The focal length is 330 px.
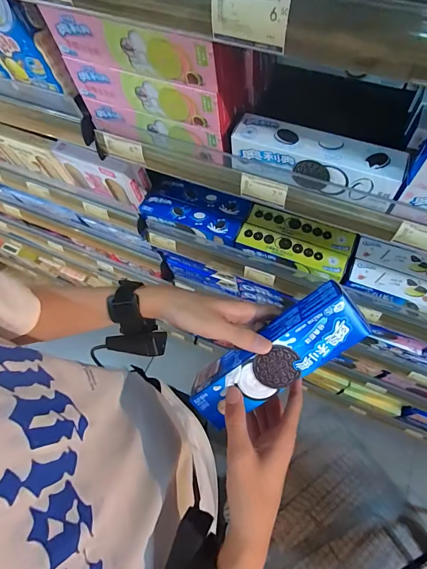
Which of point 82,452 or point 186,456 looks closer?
point 82,452

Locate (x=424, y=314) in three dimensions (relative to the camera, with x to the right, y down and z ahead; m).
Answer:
(0.382, 0.054, 0.561)

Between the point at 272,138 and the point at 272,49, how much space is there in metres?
0.133

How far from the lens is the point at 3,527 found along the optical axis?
0.216 meters

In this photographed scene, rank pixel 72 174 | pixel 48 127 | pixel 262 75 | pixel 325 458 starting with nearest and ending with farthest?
1. pixel 262 75
2. pixel 48 127
3. pixel 72 174
4. pixel 325 458

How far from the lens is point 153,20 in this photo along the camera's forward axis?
0.971 ft

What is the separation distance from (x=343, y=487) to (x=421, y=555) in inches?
12.39

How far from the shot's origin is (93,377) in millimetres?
391

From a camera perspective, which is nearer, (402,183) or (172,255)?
(402,183)

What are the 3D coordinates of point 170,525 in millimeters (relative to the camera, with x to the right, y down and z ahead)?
(-49, 290, 417)

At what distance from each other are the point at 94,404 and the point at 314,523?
4.493ft

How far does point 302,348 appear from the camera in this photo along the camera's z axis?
34.1 cm

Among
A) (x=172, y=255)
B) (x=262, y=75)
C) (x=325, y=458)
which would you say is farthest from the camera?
(x=325, y=458)

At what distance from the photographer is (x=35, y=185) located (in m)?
0.788

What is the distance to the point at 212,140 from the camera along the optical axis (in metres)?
0.419

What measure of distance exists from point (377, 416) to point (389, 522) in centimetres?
39.6

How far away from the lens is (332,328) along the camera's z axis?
0.329 metres

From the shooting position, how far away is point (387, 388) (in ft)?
3.418

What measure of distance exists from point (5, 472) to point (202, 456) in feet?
1.296

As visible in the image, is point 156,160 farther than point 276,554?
No

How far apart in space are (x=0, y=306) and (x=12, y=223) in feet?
3.538

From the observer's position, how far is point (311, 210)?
1.414 feet

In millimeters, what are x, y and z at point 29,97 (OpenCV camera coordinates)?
(-275, -286, 509)
